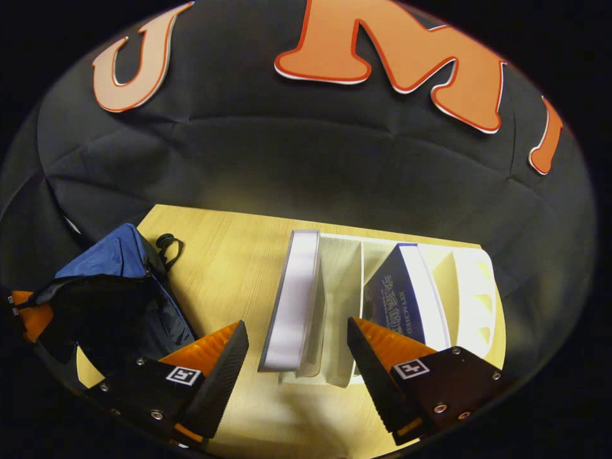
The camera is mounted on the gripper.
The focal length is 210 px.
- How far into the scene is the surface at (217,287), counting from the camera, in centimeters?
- 38.3 cm.
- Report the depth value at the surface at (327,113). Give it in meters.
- 0.247 m.
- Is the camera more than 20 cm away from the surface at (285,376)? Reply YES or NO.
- YES.
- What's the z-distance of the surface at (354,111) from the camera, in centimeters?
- 23.9 cm.
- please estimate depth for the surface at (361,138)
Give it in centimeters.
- 28.0 cm.
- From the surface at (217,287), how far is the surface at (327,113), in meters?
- 0.412 m.
